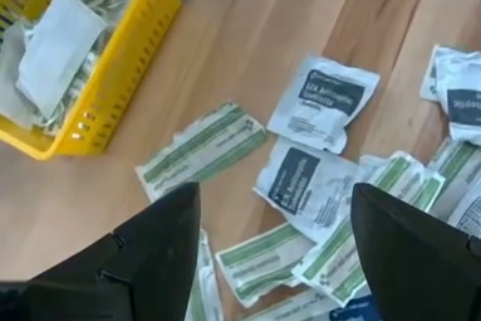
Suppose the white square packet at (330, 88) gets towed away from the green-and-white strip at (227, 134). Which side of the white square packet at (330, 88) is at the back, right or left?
Left
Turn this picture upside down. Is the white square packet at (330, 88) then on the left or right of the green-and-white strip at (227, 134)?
Left
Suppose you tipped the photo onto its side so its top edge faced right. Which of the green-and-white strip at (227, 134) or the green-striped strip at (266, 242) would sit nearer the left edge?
The green-striped strip
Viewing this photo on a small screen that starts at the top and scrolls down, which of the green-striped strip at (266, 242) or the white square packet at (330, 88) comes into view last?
The green-striped strip
